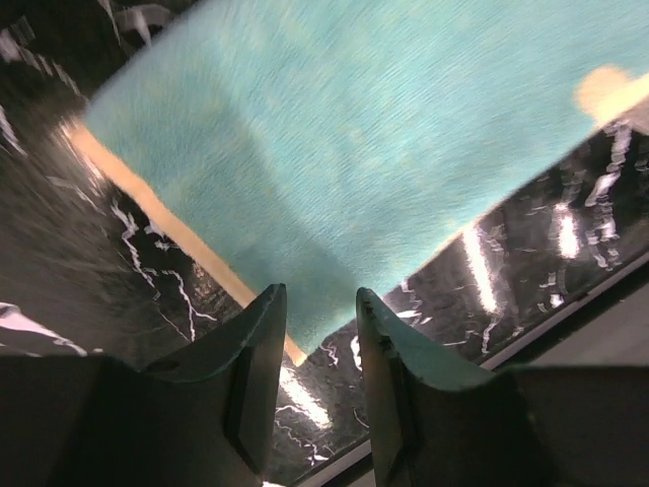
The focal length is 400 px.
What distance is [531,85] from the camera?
0.522ft

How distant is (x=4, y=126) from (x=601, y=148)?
0.911 ft

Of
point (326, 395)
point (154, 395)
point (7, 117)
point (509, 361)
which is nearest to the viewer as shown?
point (154, 395)

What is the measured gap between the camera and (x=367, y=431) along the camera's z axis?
0.26 m

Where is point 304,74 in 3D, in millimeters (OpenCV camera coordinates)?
(-7, -60, 136)

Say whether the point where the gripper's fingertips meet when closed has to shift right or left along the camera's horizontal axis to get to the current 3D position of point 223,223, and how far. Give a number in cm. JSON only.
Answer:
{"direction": "left", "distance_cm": 3.6}

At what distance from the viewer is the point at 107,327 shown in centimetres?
16.5

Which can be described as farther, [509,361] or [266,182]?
[509,361]

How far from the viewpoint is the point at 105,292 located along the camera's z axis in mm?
158

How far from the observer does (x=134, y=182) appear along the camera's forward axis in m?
0.13

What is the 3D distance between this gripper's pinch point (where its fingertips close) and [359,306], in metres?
0.02

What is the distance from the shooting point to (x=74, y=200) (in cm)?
13.9

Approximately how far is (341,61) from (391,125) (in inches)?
1.17

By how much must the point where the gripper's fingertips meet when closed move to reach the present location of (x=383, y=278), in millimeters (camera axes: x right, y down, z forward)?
(27, -6, 22)

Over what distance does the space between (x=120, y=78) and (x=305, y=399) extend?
0.18 meters

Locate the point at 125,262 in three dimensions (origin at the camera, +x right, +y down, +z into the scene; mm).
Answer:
(-79, 6, 156)

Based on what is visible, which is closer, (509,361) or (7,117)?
(7,117)

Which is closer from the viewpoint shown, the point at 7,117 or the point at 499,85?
the point at 7,117

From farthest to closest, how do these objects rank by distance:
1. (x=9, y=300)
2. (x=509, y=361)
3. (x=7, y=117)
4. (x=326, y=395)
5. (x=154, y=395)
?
(x=509, y=361) > (x=326, y=395) > (x=9, y=300) > (x=7, y=117) > (x=154, y=395)

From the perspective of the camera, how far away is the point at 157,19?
4.91 inches

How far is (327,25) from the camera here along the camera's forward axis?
0.436 feet

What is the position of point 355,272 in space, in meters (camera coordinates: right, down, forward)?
(0.012, 0.011, 0.167)

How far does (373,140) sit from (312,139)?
0.077 ft

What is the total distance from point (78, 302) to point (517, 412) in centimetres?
16.7

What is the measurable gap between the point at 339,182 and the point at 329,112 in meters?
0.03

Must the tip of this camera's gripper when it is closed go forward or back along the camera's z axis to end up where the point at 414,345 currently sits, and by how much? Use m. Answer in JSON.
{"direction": "back", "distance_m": 0.060}

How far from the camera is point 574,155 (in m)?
0.22
